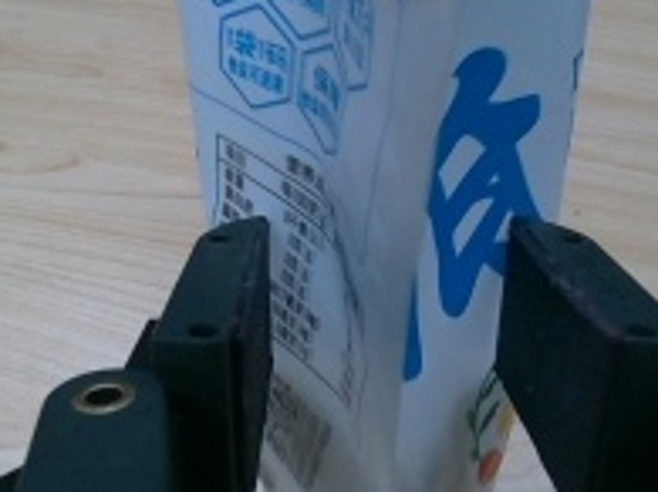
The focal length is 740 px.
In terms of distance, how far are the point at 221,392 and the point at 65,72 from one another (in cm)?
28.7

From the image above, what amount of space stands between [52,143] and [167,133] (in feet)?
0.147

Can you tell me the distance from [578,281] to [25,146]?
25.5cm

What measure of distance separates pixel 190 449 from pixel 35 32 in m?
0.326

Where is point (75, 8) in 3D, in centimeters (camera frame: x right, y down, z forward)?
(-12.6, -11.8, 36.4)

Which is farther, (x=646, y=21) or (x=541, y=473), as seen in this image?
(x=646, y=21)

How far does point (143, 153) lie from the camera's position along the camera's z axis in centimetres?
28.3

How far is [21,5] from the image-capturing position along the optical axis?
14.45 inches

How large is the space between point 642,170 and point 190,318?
0.780ft

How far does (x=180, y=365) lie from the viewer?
7.2 cm

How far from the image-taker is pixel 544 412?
0.087 m

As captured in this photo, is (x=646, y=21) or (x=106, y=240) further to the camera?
(x=646, y=21)

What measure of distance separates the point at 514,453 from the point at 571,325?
0.399ft

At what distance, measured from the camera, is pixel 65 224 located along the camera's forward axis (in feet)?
0.837

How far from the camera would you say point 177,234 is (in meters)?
0.252

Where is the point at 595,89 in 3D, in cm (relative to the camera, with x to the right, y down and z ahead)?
(11.2, -6.6, 30.8)

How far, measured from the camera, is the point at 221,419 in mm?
74

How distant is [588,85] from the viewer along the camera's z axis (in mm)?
311

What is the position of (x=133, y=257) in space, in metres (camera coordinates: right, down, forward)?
(-0.065, 0.004, 0.243)

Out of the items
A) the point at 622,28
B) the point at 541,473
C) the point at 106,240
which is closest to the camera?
the point at 541,473

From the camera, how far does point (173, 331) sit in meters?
0.073

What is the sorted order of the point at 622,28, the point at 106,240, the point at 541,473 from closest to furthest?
the point at 541,473 → the point at 106,240 → the point at 622,28
